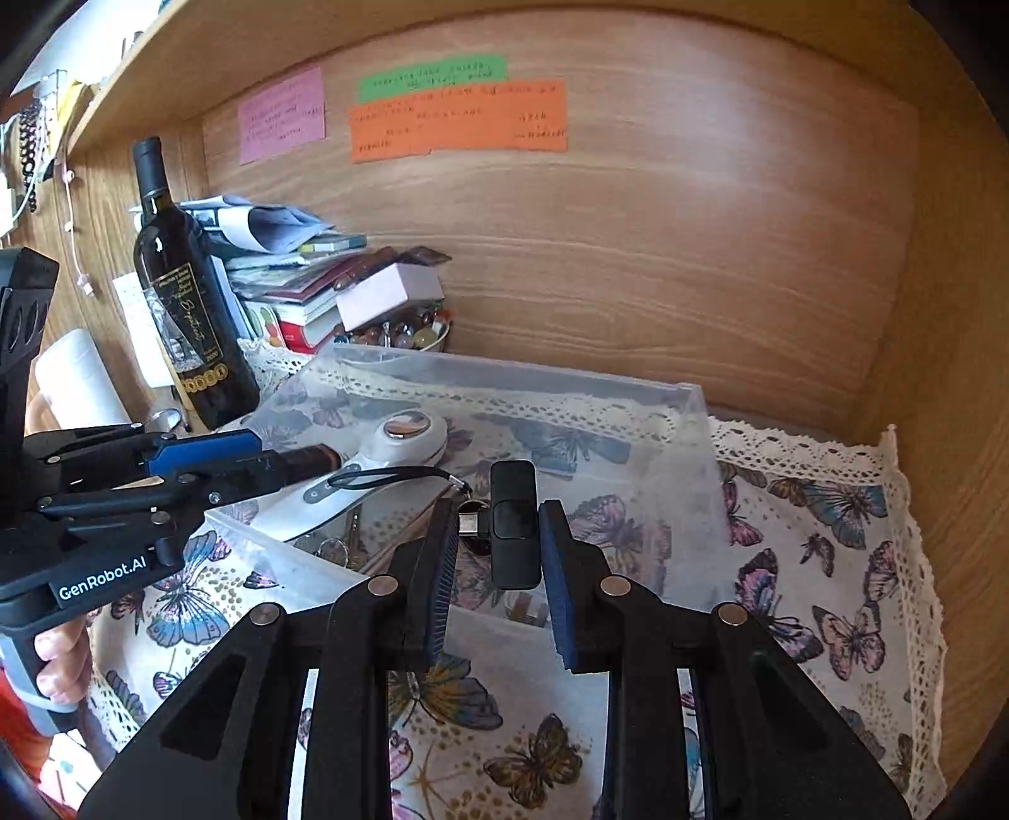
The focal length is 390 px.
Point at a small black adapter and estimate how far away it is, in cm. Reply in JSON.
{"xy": [514, 523], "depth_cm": 11.9}
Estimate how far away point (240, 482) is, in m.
0.128
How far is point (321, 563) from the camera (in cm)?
13.0
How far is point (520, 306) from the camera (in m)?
0.348
